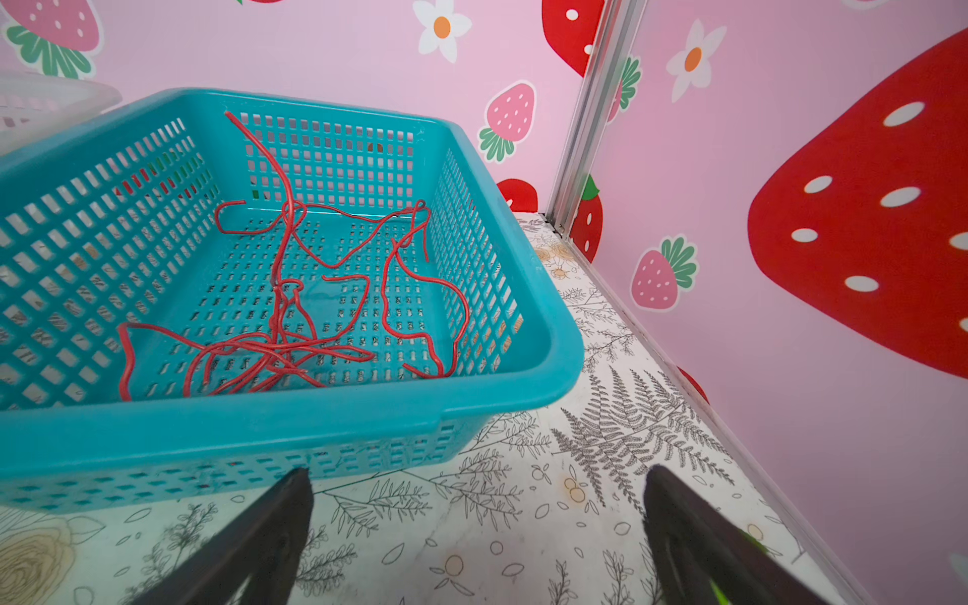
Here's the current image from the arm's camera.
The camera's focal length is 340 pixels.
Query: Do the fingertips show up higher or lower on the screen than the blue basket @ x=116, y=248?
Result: Lower.
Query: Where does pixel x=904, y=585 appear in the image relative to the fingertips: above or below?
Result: Below.
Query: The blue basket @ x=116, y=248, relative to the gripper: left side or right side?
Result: Left.
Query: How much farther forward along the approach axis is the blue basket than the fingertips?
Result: 0.134 m.
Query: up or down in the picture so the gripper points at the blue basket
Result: Up.
